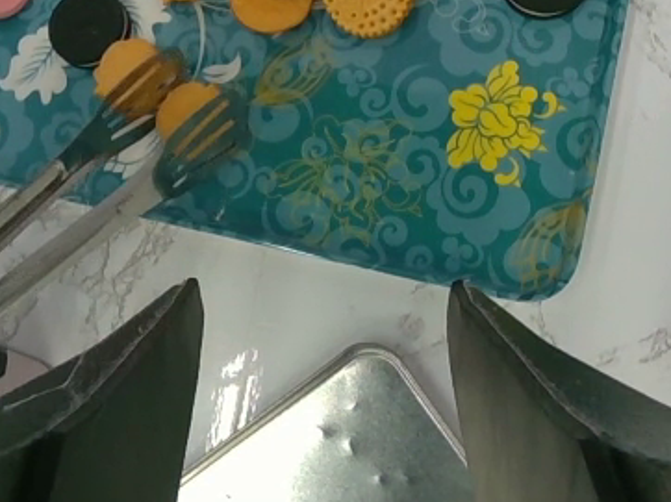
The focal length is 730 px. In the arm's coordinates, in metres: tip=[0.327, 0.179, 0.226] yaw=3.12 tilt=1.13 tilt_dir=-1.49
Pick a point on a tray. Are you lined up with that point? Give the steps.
Tray: pixel (347, 175)
Where the gripper would land if it went straight down: (414, 354)
Error right in the picture ~ -0.030 m
Error up in the picture ~ 0.090 m
Picture right, in the arm's axes = (cos(yaw), sin(yaw)) = (cos(3.12), sin(3.12)) = (-1.000, 0.022)
Picture up, in the arm's axes = (-sin(yaw), cos(yaw)) = (-0.022, -1.000)
Move = error right * picture right + error up * picture up = -0.030 * (-1.000, 0.022) + 0.090 * (-0.022, -1.000) = (0.028, -0.091) m
Target = tip + move = (0.327, 0.179) + (0.028, -0.091) = (0.355, 0.088) m
Distance to move = sqrt(0.028**2 + (-0.091)**2) = 0.095 m
Lined up (within 0.02 m)? 0.095 >= 0.02, so no
